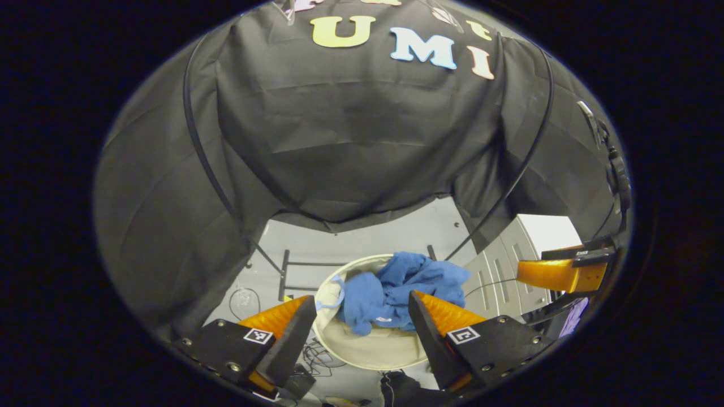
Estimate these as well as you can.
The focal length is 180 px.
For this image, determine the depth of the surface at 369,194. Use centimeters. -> roughly 101.3 cm
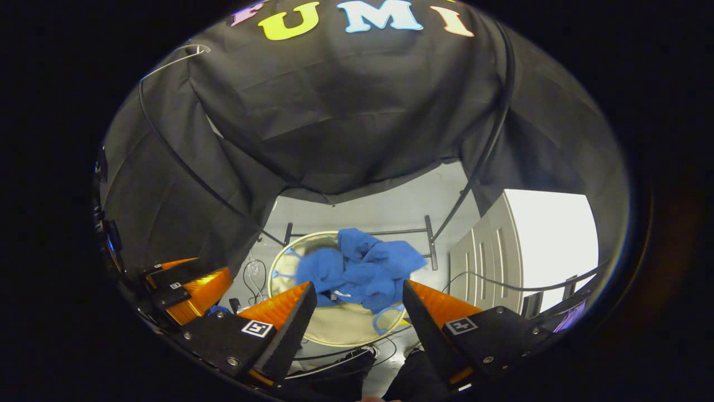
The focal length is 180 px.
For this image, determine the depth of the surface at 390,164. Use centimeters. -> roughly 103.8 cm
